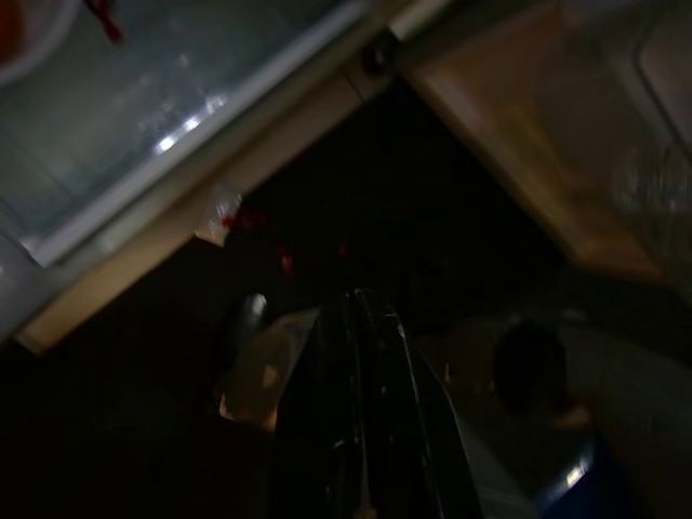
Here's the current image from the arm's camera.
Okay, the surface at 615,150 versus the surface at 202,230: which one's closer to the camera? Reply in plain English.
Answer:
Looks like the surface at 615,150.
Estimate depth: the surface at 386,309. Measure in cm. Reply in plain English.
Answer:
Roughly 9.6 centimeters.
The surface at 357,297 or the surface at 669,185: which one is farther away from the camera? Reply in plain English.
Answer:
The surface at 669,185 is farther.
I want the one farther from the camera, the surface at 361,438 or the surface at 506,39. Reply in plain English.
Answer:
The more distant is the surface at 506,39.
Estimate how far the surface at 361,438 lies from the surface at 202,230 in the physical scene. Measure in cm. Reply in plain English.
Answer:
61.1 centimeters
